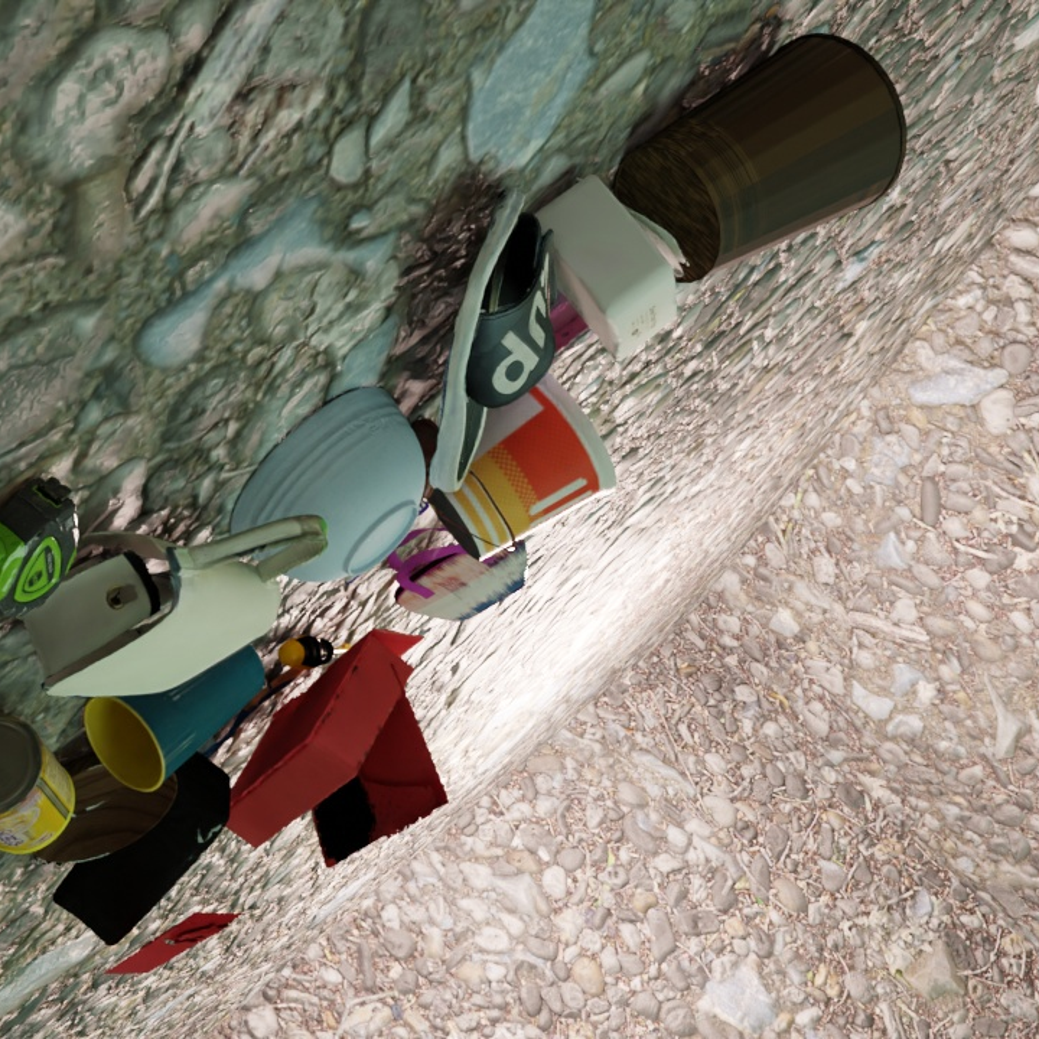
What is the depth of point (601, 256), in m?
0.84
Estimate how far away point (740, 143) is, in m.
0.87
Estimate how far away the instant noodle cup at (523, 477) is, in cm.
105.8
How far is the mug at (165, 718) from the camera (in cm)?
96.1
